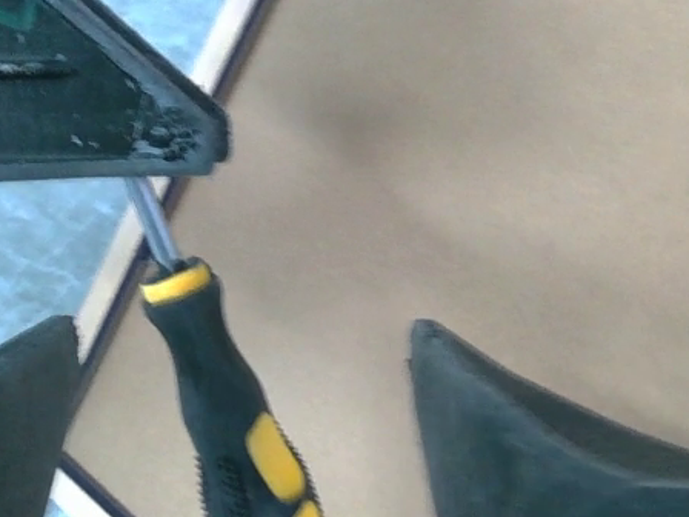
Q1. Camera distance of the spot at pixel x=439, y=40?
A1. 267 millimetres

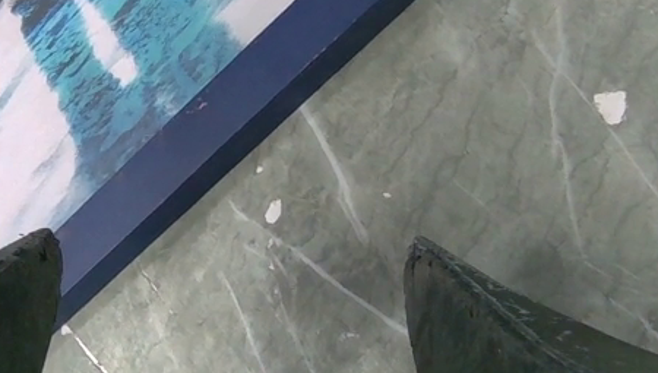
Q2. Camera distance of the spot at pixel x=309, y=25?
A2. 203 millimetres

